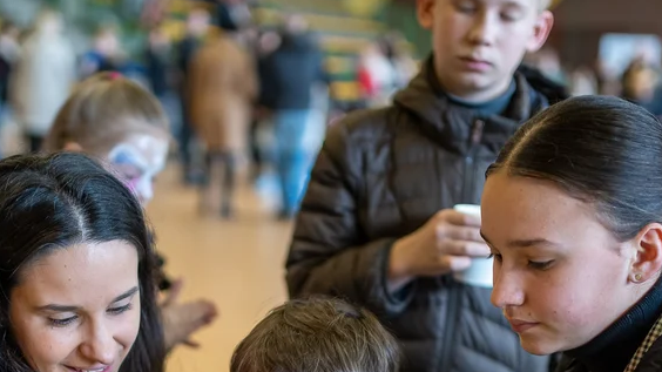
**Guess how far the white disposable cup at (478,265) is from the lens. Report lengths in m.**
~1.64 m

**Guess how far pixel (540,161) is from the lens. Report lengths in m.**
~1.26 m

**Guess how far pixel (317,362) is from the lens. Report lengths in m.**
~1.42 m

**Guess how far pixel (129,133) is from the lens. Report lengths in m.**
~2.05 m

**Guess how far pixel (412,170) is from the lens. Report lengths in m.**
~1.75 m

